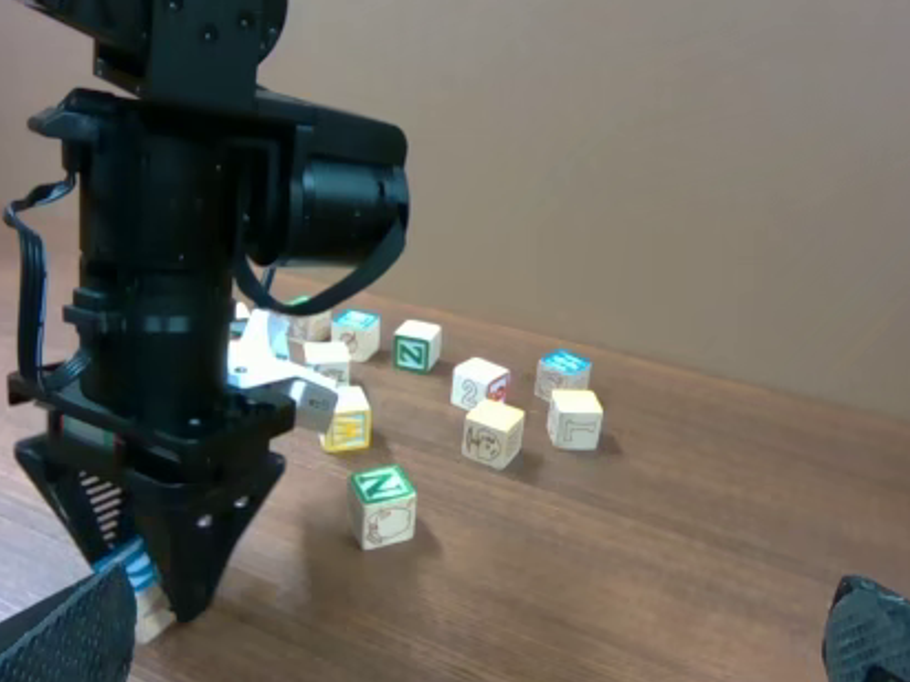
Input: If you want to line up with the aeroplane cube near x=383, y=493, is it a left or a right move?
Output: Left.
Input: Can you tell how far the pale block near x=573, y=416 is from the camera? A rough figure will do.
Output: Around 48 centimetres.
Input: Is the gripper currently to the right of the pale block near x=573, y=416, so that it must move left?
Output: Nope.
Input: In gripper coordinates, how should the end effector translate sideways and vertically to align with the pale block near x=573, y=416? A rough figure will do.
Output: Right: 6 centimetres / down: 17 centimetres.
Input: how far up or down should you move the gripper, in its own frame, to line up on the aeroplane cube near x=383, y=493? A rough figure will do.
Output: Down: 15 centimetres.
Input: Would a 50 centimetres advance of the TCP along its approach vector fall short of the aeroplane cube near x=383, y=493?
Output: Nope.
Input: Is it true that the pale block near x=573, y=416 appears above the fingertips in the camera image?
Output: Yep.
